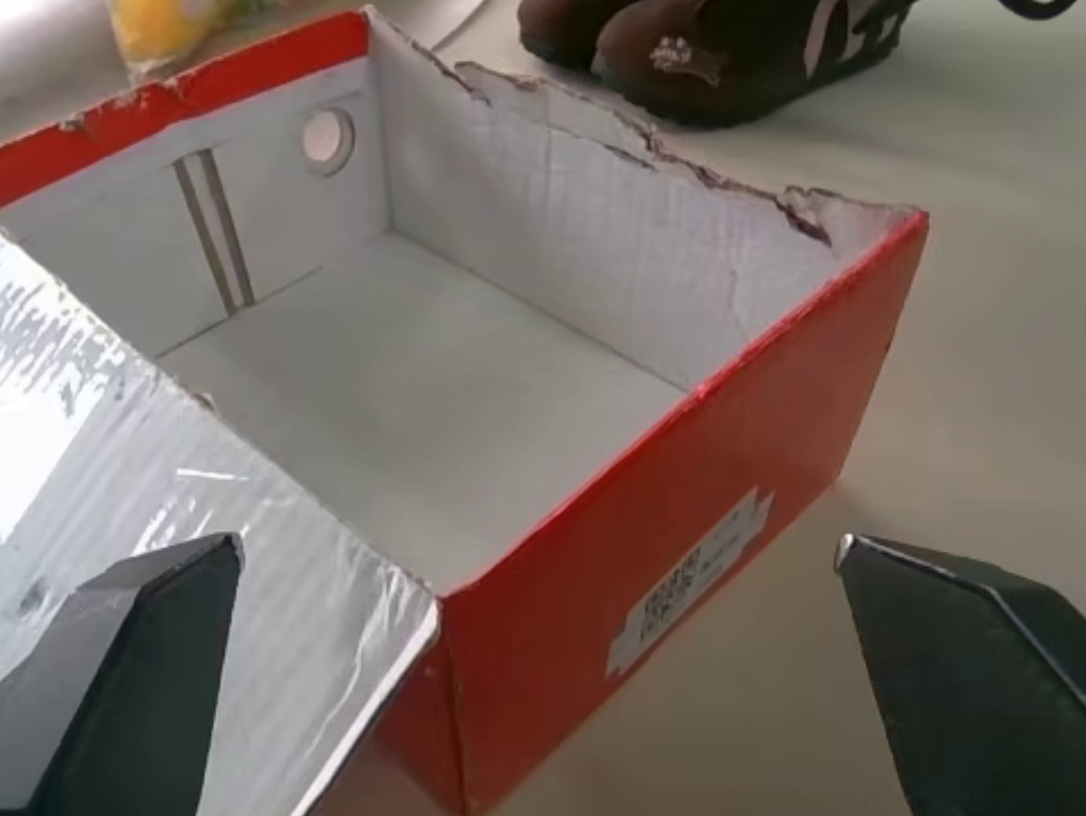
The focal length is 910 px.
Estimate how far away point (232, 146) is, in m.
0.295
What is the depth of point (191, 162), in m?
0.289
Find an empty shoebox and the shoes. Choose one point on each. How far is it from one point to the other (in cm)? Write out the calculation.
Empty shoebox: at (650, 592), depth ≈ 19.1 cm
Shoes: at (719, 30), depth ≈ 34.6 cm
Gap in the image plane ≈ 21.3 cm
Depth gap = 34.6 - 19.1 = 15.5 cm
Straight-line distance = √(gap in the image plane² + depth gap²) = √(21.3² + 15.5²) = 26.3 cm
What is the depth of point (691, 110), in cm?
36.0
